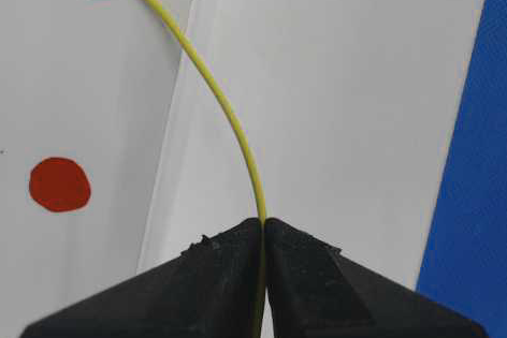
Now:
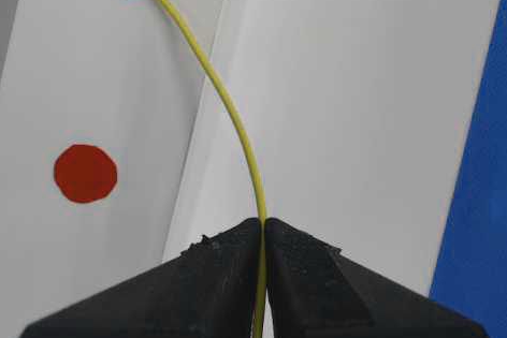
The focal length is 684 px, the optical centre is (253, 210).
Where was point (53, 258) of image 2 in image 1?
[67, 57]
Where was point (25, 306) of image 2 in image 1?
[40, 109]
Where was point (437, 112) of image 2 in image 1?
out of view
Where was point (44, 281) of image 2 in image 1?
[59, 83]
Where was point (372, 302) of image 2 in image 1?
on the gripper
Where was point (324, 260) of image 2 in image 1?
on the gripper
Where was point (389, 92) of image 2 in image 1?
out of view
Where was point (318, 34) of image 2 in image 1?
out of view
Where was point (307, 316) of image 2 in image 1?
on the gripper
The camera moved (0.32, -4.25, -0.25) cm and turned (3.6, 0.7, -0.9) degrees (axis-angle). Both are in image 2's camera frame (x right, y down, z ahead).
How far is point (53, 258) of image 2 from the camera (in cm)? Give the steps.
Match in image 1: (67, 57)
Lens distortion: small
With the camera's turn undone = (67, 57) rotated by (-3.6, -0.7, 0.9) degrees = (62, 98)
Shift in y = 98 - 258 = -160 px
Pixels from centre = 98 - 210 = -112 px
Depth = (focal length * move down - pixels from centre * move ahead) / shift = (684 * (-4.25) - (-112) * (-0.25)) / (-160) = (-2907 - 28) / (-160) = -2935 / (-160) = 18.3 cm
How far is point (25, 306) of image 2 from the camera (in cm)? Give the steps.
Match in image 1: (40, 109)
Lens distortion: small
With the camera's turn undone = (40, 109) rotated by (-3.6, -0.7, 0.9) degrees = (34, 149)
Shift in y = 149 - 306 = -157 px
Pixels from centre = 149 - 210 = -61 px
Depth = (focal length * move down - pixels from centre * move ahead) / shift = (684 * (-4.25) - (-61) * (-0.25)) / (-157) = (-2907 - 15.25) / (-157) = -2922.25 / (-157) = 18.6 cm
